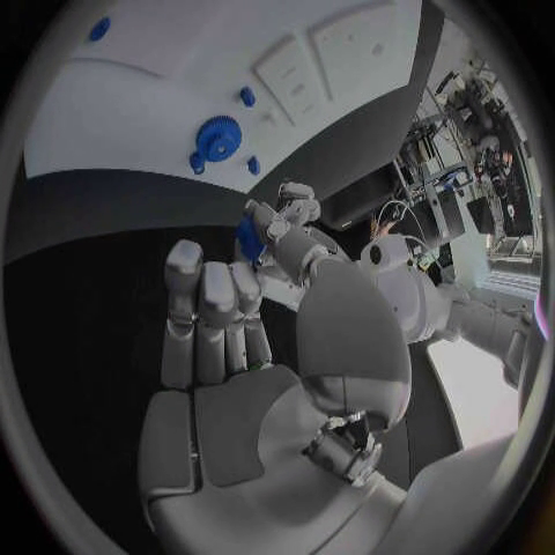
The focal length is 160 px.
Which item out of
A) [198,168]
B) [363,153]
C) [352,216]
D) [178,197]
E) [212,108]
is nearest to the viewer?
[212,108]

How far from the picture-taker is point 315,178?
1.402 feet

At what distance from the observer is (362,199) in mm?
1194

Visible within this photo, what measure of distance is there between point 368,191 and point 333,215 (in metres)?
0.37

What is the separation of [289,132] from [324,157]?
162 mm

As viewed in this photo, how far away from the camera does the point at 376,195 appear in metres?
1.12

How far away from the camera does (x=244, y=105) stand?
0.14m

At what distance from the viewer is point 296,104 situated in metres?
0.16

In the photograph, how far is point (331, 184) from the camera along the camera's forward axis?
514 mm

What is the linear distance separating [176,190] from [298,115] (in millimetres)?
222

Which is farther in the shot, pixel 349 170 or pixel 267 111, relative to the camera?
pixel 349 170

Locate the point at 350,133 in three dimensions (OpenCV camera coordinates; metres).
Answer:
(0.169, -0.251, 0.261)

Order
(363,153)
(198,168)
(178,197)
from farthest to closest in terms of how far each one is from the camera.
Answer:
(363,153) > (178,197) > (198,168)

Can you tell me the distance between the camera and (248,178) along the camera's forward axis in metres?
0.29

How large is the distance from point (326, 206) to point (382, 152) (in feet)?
3.06

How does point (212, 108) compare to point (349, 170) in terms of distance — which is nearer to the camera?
point (212, 108)

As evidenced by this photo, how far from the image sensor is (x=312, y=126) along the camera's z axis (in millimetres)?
215

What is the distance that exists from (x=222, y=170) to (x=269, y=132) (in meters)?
0.10

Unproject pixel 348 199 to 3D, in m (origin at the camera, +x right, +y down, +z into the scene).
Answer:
(0.678, -0.559, 1.250)

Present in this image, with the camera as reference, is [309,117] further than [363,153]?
No

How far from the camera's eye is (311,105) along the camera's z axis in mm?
168

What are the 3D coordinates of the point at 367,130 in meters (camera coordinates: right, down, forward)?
(0.213, -0.267, 0.257)

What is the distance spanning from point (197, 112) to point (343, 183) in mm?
571
